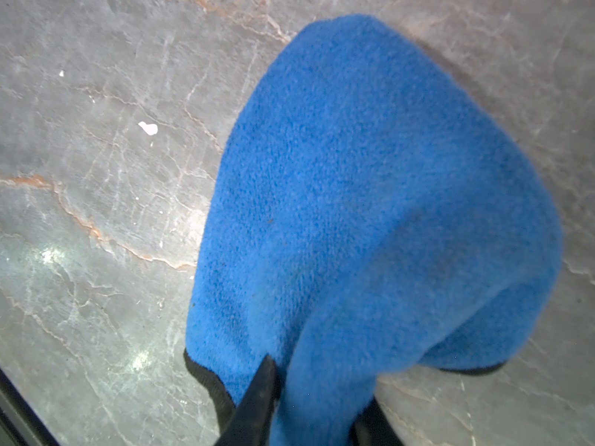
Question: I want to know how far point 277,115 is from the camera.
Answer: 4.2in

Question: Is it more than 9in from the camera to point 552,53? Write 1 for yes and 0 for no.
Answer: 0

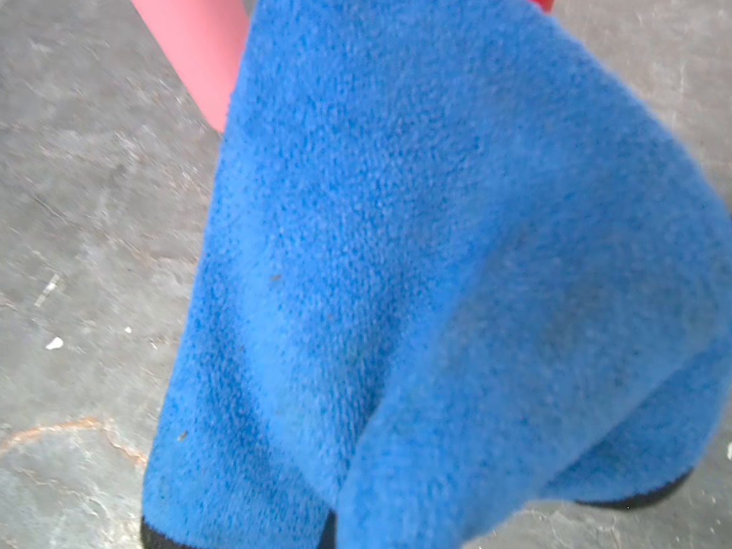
Question: I want to know how far point 452,535 is from the camera.
Answer: 2.5in

Question: Is it more than 6in from the camera to point 352,128? Write 1 for yes and 0 for no.
Answer: 0

